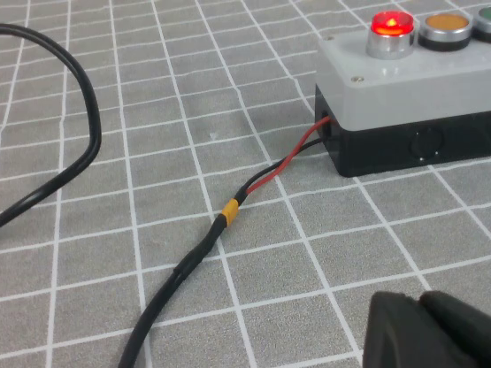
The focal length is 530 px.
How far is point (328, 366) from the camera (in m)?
0.25
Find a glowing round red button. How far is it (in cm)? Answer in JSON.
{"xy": [394, 22], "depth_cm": 31.6}
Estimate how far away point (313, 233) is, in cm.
31.3
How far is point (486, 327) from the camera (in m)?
0.10
